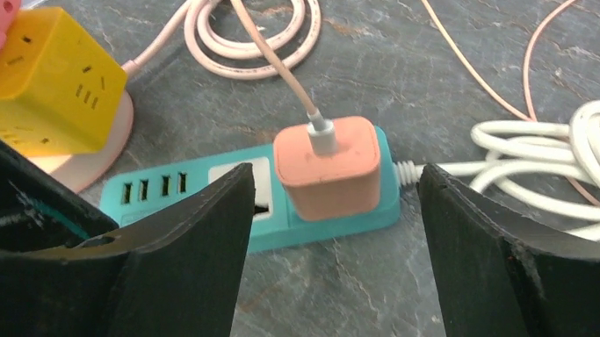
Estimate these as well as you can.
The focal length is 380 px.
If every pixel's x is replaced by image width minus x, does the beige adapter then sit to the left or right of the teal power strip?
left
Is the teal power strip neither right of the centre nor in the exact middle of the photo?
yes
